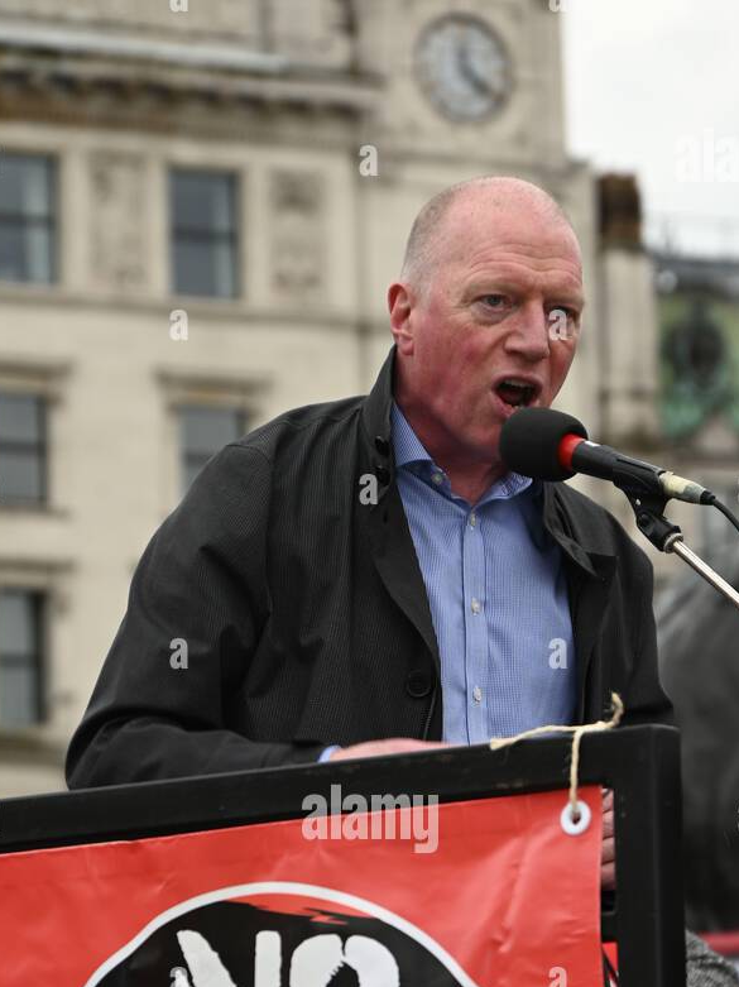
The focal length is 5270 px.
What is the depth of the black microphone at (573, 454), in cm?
653.5
